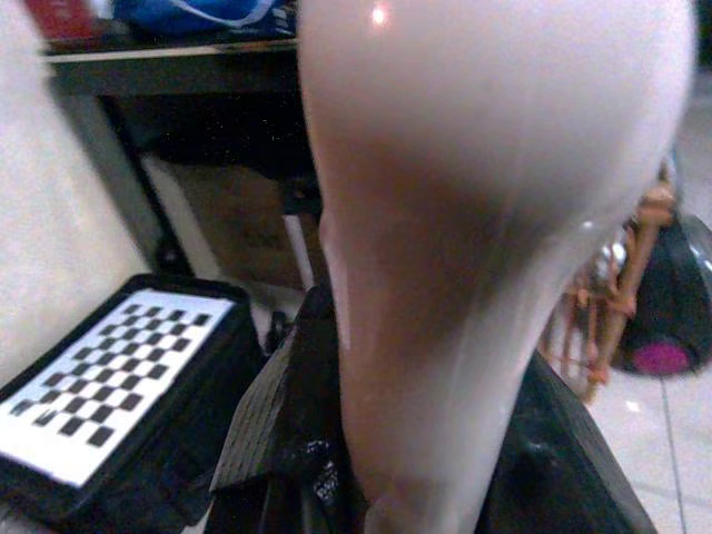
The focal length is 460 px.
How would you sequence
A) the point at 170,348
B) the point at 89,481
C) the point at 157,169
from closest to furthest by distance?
the point at 89,481
the point at 170,348
the point at 157,169

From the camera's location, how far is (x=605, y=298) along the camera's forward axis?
727mm

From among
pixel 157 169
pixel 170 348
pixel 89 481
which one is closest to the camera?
pixel 89 481

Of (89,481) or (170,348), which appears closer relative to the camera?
(89,481)

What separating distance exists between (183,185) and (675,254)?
100.0 centimetres

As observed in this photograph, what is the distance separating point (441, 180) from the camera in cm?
5.3

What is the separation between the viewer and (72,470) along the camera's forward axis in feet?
2.003

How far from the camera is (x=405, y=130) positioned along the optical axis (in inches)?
2.03

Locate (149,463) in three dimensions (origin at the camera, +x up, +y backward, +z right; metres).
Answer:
(-0.278, -0.637, -0.300)

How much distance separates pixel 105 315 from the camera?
2.755 ft

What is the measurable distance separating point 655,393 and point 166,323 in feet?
3.039

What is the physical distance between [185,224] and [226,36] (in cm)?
55.1

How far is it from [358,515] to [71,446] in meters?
0.741

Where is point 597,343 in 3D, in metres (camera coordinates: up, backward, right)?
(-0.136, -0.813, 0.430)

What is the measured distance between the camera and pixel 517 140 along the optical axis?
1.99 inches

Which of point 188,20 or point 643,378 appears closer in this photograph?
point 188,20

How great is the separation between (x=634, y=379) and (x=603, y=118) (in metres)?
1.011

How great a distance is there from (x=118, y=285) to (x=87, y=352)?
0.193 metres

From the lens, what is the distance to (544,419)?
0.059 metres

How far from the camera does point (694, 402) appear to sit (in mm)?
843

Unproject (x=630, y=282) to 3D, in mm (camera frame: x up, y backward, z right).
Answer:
(-21, -680, 410)

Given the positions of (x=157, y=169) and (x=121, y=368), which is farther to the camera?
(x=157, y=169)

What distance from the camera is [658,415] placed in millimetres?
832
